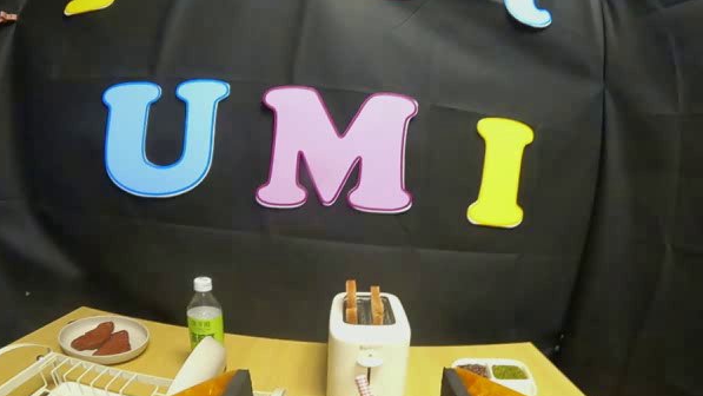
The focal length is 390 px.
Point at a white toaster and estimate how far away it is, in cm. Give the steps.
Pixel: (369, 345)
Edges: (328, 349), (407, 353)
Apparent size = √((407 - 328)² + (353 - 349)²) = 79 px
Real size ≈ 11.6 cm
Depth = focal length × real size / apparent size = 390 × 11.6 / 79 = 57.3 cm
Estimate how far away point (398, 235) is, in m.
0.894
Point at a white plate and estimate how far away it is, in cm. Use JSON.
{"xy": [91, 322], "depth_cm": 70.5}
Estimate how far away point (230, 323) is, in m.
0.882
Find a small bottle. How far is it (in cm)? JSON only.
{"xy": [206, 319], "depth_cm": 59.0}
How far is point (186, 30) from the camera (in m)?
0.778
